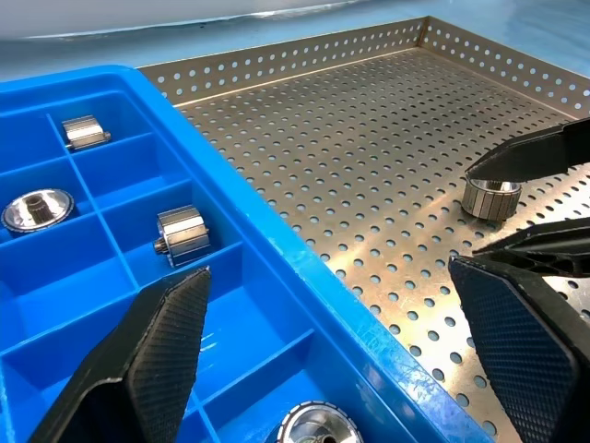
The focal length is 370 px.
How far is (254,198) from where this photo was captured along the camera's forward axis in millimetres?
179

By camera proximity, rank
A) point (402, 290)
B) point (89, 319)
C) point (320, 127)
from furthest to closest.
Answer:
point (320, 127), point (402, 290), point (89, 319)

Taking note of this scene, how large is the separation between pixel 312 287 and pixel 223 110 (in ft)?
0.983

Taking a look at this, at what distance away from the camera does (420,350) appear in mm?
221

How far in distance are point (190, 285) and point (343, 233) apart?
0.208 metres

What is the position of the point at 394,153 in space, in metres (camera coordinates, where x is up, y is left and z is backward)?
(0.070, -0.100, -0.364)

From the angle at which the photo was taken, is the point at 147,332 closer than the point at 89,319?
Yes

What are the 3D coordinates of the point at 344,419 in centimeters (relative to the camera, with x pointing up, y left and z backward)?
(-8.2, -2.1, -15.1)

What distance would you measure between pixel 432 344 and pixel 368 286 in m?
0.055

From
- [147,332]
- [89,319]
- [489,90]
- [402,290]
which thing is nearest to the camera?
[147,332]

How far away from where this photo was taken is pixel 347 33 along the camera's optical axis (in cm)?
47.2

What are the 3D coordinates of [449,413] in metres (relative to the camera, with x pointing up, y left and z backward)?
(-0.061, -0.050, -0.116)

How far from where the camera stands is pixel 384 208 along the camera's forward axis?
0.310 meters

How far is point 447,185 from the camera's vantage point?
33.7cm

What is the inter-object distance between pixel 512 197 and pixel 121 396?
304 millimetres

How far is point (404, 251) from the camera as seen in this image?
27.9cm

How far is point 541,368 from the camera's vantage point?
6.7 centimetres

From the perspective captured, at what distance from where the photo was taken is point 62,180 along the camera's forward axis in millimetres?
219

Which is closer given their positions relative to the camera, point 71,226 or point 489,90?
point 71,226

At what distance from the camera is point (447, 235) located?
0.964 ft

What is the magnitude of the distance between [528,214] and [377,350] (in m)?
0.259

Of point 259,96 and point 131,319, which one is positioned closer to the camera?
point 131,319

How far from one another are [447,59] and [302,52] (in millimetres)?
237
